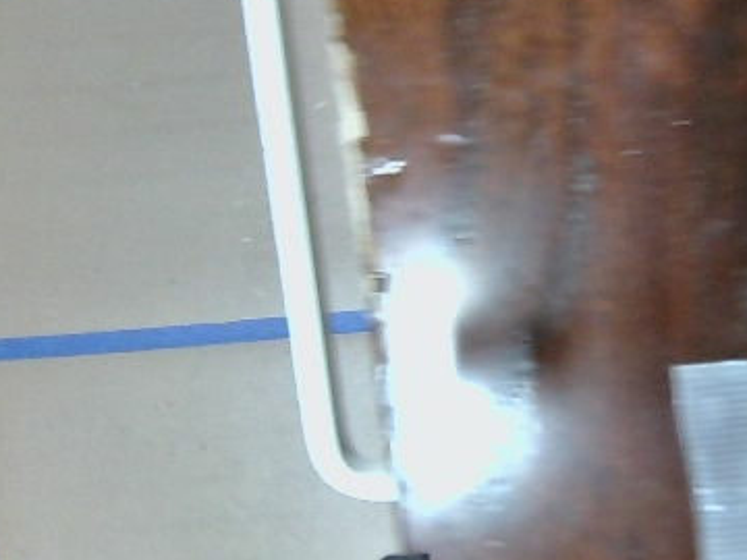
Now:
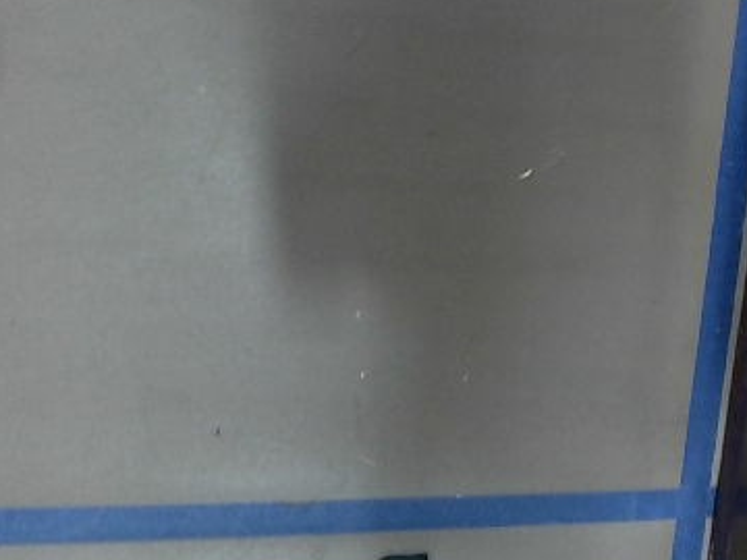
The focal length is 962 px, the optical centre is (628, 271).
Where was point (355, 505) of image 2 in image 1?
[220, 326]
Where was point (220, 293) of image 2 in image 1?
[123, 202]
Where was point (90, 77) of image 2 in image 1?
[39, 90]
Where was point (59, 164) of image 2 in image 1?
[31, 140]
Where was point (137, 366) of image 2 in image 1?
[86, 249]
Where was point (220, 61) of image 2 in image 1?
[102, 69]
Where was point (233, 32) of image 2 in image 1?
[106, 52]
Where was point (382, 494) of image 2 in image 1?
[235, 318]
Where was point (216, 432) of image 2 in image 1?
[134, 286]
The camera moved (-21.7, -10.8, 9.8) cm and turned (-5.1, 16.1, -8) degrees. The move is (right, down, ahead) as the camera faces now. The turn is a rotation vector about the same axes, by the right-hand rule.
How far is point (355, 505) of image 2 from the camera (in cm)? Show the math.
Match in image 1: (220, 326)
Lens distortion: small
Corrected for the turn = (220, 326) rotated by (5.1, -16.1, 8) degrees = (-152, 153)
Parallax in x = -152 - 355 = -507 px
Pixels from centre = -152 - 628 = -780 px
Depth = (focal length · move right - pixels from centre · move ahead) / parallax = (962 · (-21.7) - (-780) · 9.8) / (-507) = (-20875.4 - (-7644)) / (-507) = -13231.4 / (-507) = 26.1 cm
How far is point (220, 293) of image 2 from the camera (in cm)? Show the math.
Match in image 1: (123, 202)
Lens distortion: small
Corrected for the turn = (123, 202) rotated by (5.1, -16.1, 8) degrees = (-280, -20)
Parallax in x = -280 - 220 = -500 px
Pixels from centre = -280 - 628 = -908 px
Depth = (focal length · move right - pixels from centre · move ahead) / parallax = (962 · (-21.7) - (-908) · 9.8) / (-500) = (-20875.4 - (-8898.4)) / (-500) = -11977 / (-500) = 24.0 cm
